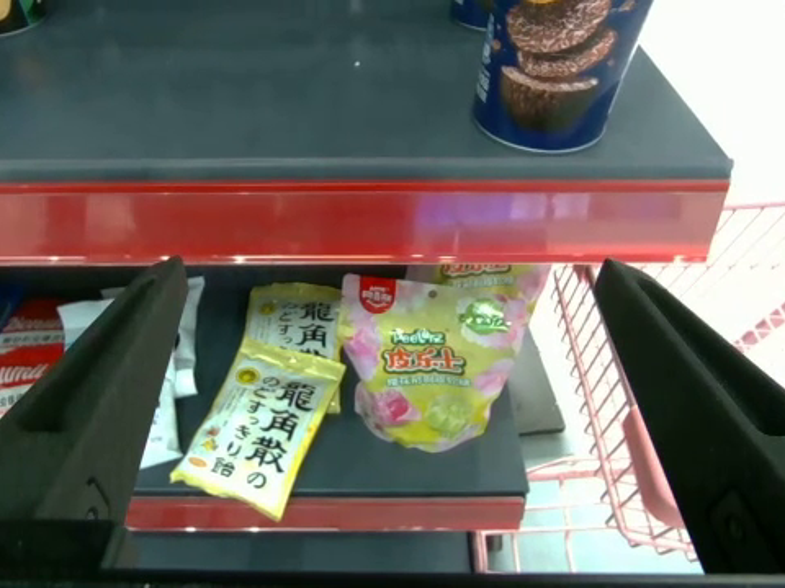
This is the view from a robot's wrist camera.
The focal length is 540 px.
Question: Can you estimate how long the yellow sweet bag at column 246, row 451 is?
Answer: That's around 18.1 cm.

